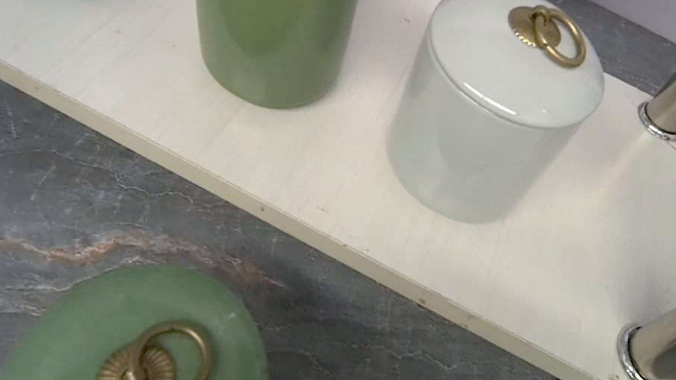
How long does the white tea canister seen at (507, 80) measure from end to end? Answer in cm. Leave out the unit.

9.8

How far is the white tea canister seen at (507, 80) from where the picture was taken? Answer in cm. Leave out the unit.

18.8

Please check if the white tea canister seen at (507, 80)'s width goes beyond 10 centimeters. (Y/N)

N

What is the depth value of the light green glossy ceramic canister seen at (157, 318)? Answer in cm. Leave out the unit.

16.4

